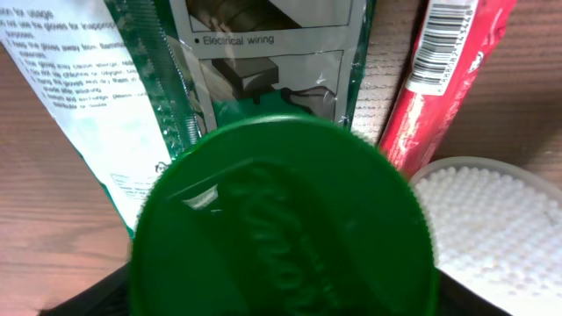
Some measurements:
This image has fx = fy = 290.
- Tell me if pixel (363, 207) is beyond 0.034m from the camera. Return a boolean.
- true
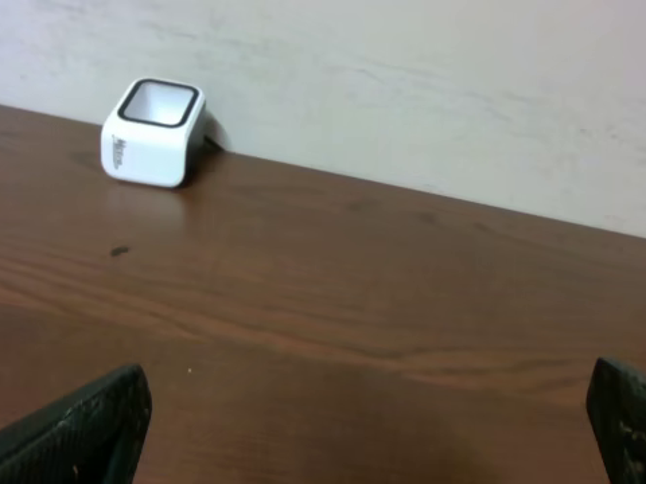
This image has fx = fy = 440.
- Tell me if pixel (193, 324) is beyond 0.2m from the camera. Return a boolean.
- true
